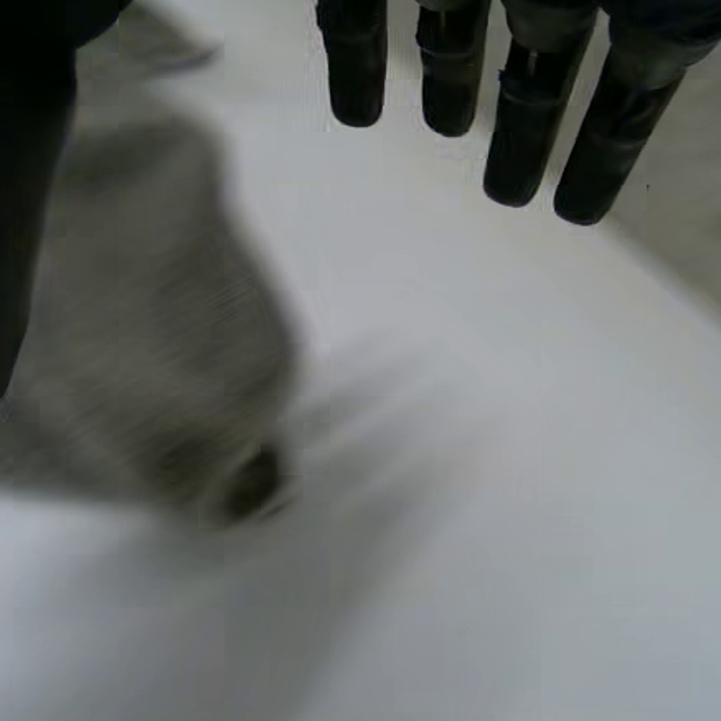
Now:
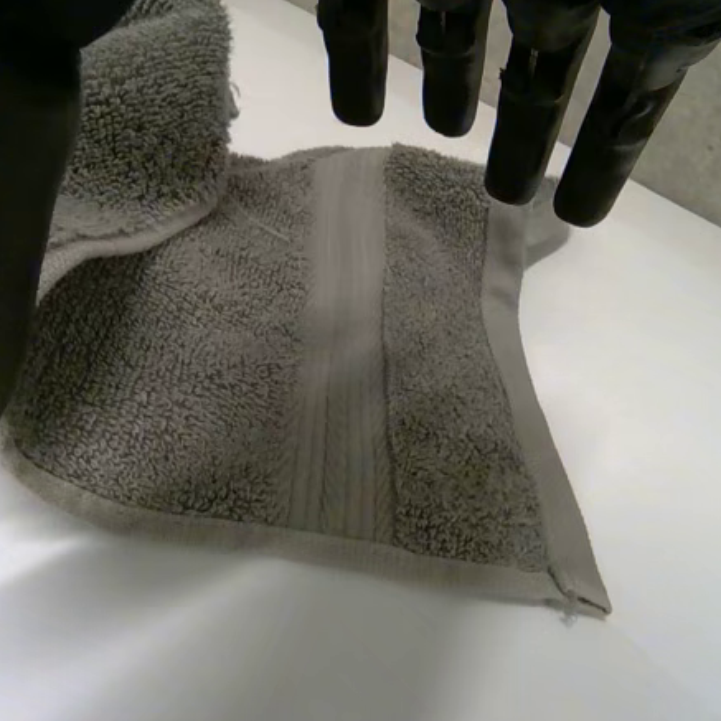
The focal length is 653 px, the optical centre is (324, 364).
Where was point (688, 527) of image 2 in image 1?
[474, 591]
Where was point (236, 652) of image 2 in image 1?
out of view
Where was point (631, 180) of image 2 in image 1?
hidden
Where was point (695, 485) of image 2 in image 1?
[496, 547]
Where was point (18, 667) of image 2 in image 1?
out of view
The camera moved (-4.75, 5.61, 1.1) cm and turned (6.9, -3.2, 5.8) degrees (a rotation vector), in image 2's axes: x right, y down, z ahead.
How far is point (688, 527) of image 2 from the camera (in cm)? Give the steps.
Match in image 1: (474, 591)
Lens distortion: small
Corrected for the turn = (474, 591) rotated by (-6.9, 3.2, -5.8) degrees = (550, 668)
Parallax in y = 668 - 527 = 141 px
Pixels from centre = 668 - 364 = 304 px
Depth = (focal length * move down - pixels from centre * move ahead) / parallax = (653 * 5.61 - 304 * 1.1) / 141 = (3663.33 - 334.4) / 141 = 3328.93 / 141 = 23.6 cm
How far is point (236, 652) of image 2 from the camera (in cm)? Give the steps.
Match in image 1: out of view, so can't triangulate
Depth by eye ≈ 15.1 cm
